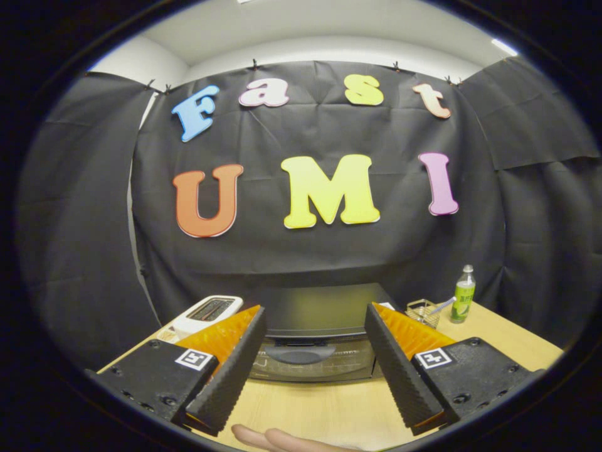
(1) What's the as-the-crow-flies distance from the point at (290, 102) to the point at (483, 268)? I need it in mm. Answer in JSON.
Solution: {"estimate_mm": 1263}
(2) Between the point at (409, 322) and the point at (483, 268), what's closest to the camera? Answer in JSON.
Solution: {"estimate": "point at (409, 322)"}
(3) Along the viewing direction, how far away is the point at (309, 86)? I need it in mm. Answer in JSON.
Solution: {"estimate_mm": 794}
